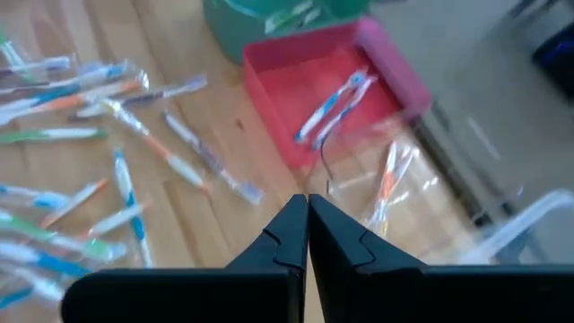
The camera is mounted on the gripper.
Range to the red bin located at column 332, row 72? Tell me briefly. The camera is separated from the red bin located at column 332, row 72 by 20.3 in.
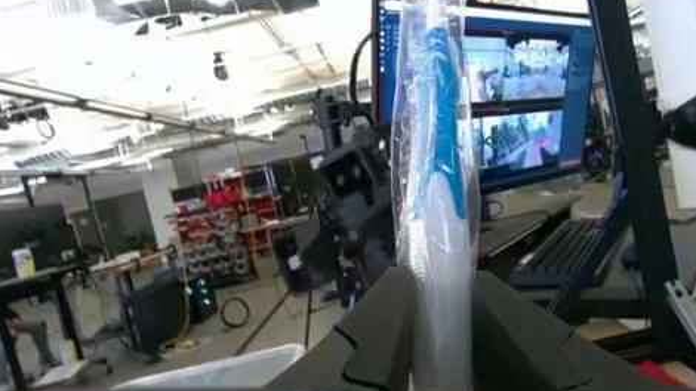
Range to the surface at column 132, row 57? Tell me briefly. The camera is separated from the surface at column 132, row 57 by 200.3 in.
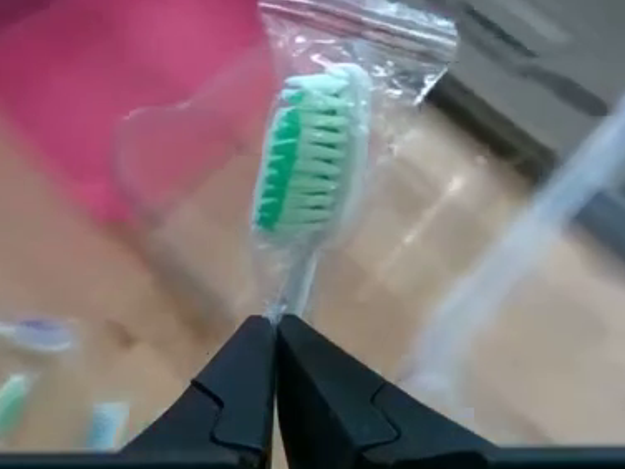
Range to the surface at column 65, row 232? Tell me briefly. The camera is separated from the surface at column 65, row 232 by 12.5 in.
